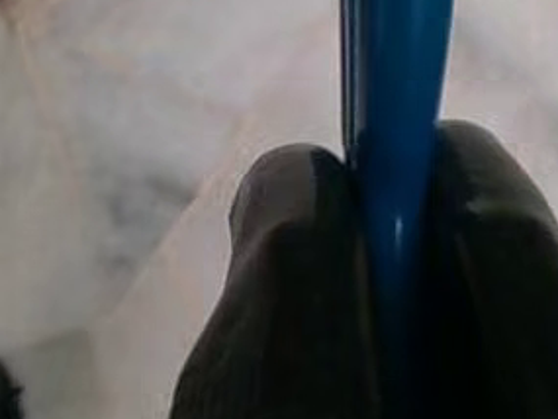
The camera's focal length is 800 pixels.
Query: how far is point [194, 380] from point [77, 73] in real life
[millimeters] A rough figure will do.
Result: approximately 629mm
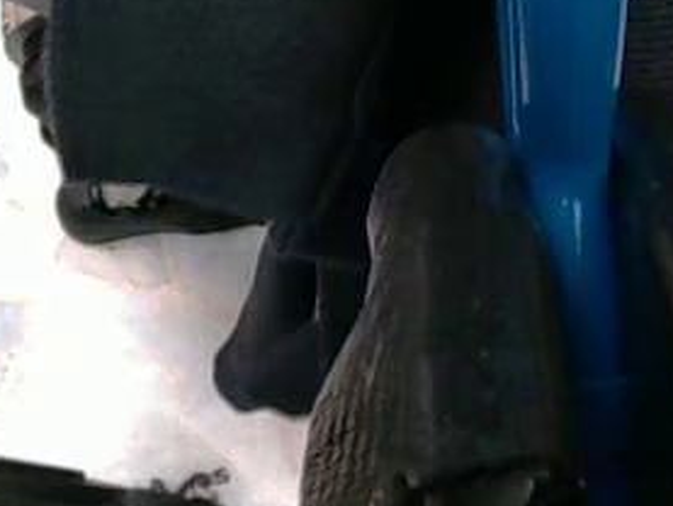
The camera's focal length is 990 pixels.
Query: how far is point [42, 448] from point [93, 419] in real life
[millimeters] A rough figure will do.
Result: approximately 43mm
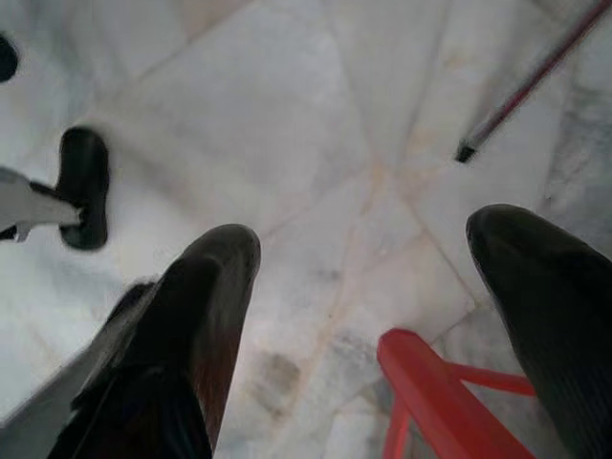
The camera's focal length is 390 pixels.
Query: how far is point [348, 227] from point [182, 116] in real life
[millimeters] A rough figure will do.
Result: approximately 309mm
